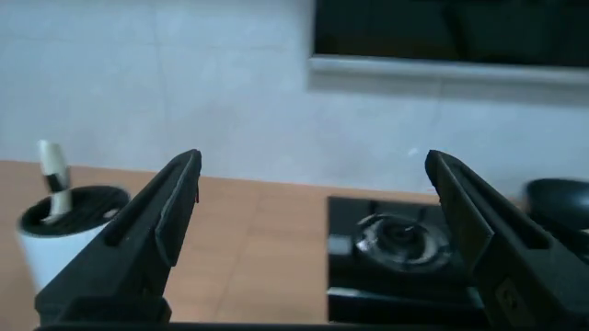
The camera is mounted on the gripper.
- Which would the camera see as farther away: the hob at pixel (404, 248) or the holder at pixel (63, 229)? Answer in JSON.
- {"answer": "hob"}
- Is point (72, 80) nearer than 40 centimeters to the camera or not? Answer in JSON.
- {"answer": false}
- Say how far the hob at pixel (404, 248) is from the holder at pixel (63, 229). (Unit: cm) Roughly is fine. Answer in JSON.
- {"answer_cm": 62}
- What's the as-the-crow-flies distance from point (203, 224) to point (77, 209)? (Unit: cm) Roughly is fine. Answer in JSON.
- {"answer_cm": 32}
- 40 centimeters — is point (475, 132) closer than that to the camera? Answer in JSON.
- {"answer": false}
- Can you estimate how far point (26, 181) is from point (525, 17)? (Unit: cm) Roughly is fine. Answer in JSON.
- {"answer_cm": 137}
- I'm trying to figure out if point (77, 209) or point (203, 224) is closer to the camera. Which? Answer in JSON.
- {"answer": "point (77, 209)"}
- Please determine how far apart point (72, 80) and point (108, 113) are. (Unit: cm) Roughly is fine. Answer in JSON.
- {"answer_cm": 13}
